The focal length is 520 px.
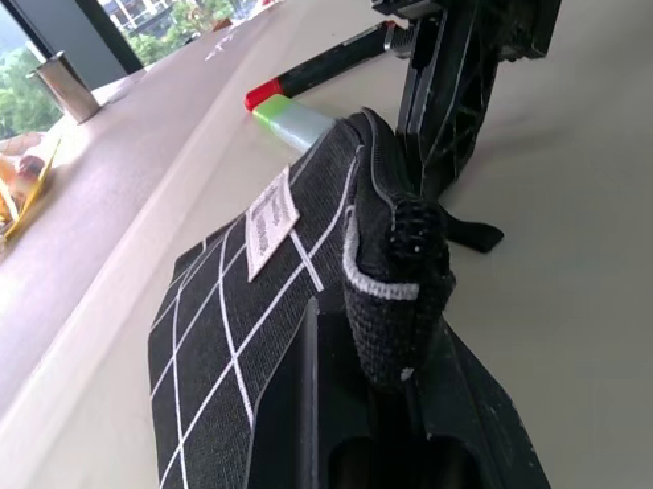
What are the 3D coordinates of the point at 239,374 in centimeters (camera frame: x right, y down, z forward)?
(-2.3, 3.4, 13.3)

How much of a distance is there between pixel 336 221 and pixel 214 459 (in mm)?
67

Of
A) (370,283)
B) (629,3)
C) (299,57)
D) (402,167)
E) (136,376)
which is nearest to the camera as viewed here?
(370,283)

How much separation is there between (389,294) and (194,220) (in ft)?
0.74

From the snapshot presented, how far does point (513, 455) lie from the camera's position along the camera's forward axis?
59mm

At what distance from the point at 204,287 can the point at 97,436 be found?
70 millimetres

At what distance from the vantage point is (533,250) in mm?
158

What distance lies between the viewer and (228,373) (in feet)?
0.45

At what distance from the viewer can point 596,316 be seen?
13.2 centimetres

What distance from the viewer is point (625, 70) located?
206 millimetres

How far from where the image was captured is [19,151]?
1.544 feet

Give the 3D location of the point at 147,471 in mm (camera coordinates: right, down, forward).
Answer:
(-57, 72, 157)

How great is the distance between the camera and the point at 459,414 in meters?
0.06

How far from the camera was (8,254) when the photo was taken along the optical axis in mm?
381

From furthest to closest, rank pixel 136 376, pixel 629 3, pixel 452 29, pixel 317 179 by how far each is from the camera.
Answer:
1. pixel 629 3
2. pixel 136 376
3. pixel 452 29
4. pixel 317 179

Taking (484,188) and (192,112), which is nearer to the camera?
(484,188)

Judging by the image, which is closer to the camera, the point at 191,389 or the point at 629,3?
the point at 191,389

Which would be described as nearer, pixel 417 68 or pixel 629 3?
pixel 417 68

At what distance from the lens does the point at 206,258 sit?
18.4 centimetres

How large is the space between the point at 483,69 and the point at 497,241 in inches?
2.29

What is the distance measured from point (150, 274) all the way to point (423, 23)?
0.17 metres

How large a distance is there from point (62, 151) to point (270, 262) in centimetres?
46.1

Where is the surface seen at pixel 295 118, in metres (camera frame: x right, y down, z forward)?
(-0.018, -0.072, 0.301)
